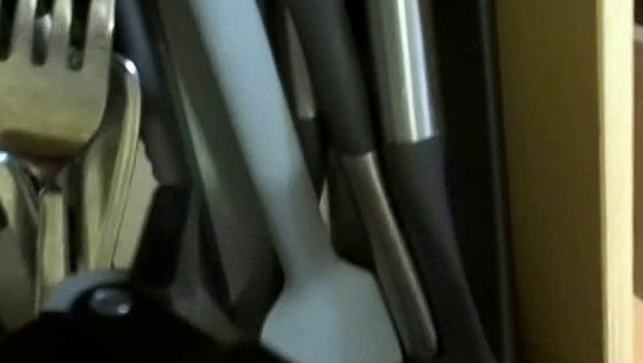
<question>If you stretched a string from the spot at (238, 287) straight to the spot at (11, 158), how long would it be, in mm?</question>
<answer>118 millimetres.</answer>
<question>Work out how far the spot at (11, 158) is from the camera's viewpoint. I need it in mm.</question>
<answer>264 millimetres.</answer>
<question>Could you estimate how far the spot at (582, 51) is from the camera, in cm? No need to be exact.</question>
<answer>26 centimetres.</answer>
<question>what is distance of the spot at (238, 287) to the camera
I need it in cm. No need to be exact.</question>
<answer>35 centimetres.</answer>
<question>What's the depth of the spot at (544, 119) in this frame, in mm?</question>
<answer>293 millimetres.</answer>
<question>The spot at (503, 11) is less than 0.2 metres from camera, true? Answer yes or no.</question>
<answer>No.</answer>
